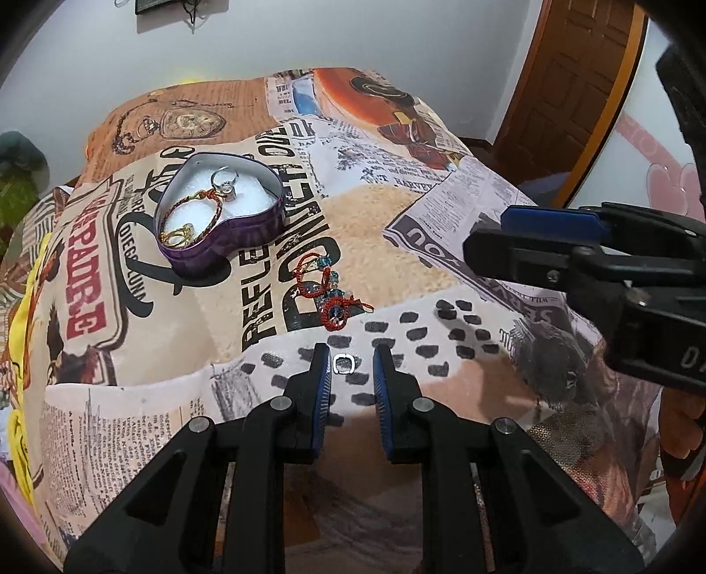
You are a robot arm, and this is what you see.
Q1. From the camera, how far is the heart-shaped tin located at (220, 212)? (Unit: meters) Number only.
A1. 0.161

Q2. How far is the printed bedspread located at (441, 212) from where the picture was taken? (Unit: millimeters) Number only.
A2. 236

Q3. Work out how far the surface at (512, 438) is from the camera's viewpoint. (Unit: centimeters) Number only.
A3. 5.7

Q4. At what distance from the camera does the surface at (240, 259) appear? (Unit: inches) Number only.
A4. 7.4

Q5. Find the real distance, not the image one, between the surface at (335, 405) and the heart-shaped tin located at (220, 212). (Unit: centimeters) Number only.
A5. 13.9

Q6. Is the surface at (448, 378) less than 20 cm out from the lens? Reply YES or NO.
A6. YES

